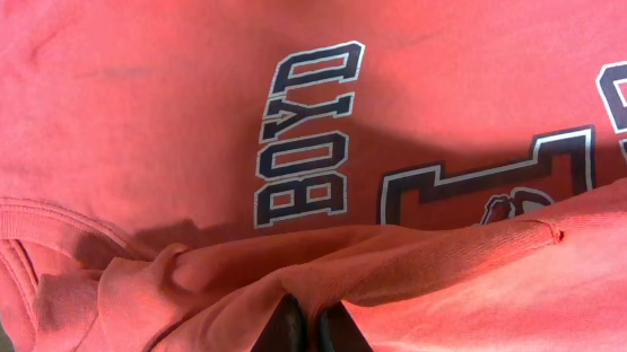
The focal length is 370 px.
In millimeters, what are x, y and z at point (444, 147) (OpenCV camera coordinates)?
(64, -14, 179)

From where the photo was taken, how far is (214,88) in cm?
18.6

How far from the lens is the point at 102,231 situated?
0.588ft

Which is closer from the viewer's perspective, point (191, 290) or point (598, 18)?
point (191, 290)

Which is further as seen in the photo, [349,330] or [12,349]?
[12,349]

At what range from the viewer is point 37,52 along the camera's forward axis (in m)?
0.190

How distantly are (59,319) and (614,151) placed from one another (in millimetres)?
254

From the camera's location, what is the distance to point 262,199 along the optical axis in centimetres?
17.9

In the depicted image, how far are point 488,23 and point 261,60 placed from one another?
11.6 centimetres

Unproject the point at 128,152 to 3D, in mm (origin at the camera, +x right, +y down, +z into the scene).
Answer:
(-93, -12, 183)

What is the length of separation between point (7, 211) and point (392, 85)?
7.87 inches

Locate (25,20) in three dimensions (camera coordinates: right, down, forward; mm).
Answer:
(-152, -82, 192)

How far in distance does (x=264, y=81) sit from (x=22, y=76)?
0.419 ft

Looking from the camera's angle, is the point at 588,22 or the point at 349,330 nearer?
the point at 349,330

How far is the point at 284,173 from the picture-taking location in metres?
0.180

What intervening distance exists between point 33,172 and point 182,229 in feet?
0.271

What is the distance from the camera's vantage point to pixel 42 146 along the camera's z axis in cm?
18.5

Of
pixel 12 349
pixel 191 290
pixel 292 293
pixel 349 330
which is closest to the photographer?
pixel 349 330

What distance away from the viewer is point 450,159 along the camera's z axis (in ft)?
0.584

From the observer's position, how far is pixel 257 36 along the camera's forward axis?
0.188 metres

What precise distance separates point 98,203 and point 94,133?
0.036 meters

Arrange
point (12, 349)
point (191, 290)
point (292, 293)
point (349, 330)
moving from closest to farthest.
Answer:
point (349, 330) < point (292, 293) < point (191, 290) < point (12, 349)

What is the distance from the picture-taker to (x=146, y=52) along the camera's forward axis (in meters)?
0.189
